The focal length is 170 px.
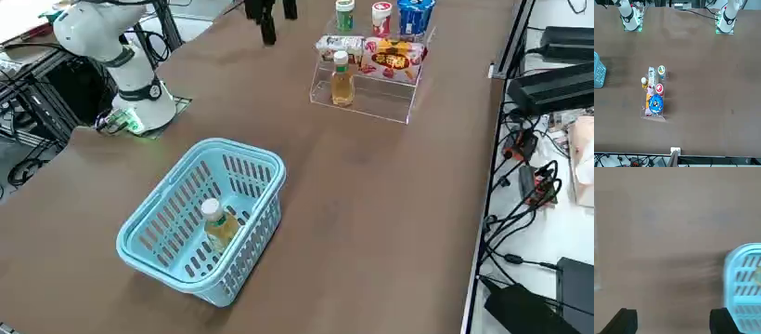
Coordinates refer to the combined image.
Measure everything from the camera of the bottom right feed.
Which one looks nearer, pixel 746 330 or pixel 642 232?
pixel 746 330

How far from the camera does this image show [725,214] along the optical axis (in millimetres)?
513

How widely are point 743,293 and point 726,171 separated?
0.379 m

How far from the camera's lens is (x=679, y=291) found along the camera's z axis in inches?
21.63

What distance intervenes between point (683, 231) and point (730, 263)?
21.6cm

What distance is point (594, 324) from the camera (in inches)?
22.89

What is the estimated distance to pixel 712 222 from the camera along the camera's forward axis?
51.8 cm

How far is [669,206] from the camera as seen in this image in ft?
1.709

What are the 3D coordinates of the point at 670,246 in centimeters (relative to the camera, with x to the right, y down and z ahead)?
(-1.9, -1.2, 53.5)

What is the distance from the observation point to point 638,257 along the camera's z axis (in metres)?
0.545

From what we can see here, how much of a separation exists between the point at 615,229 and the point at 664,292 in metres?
0.249

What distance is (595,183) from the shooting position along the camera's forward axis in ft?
1.728

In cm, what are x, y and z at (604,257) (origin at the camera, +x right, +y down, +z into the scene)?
(-23.0, 2.1, 55.1)

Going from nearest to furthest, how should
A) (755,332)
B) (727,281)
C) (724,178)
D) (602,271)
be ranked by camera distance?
(727,281)
(755,332)
(724,178)
(602,271)

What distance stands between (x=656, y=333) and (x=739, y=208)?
488 mm

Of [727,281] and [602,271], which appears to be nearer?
[727,281]

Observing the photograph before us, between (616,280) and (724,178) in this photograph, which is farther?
(616,280)

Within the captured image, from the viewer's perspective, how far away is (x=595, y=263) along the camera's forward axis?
55.6 cm

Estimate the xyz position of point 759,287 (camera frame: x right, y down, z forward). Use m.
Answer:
(0.264, 0.119, 0.532)

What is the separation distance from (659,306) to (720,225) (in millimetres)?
326

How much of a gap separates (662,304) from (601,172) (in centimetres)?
44.2

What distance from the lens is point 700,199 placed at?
51.3cm

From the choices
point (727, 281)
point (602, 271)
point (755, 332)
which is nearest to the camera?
point (727, 281)
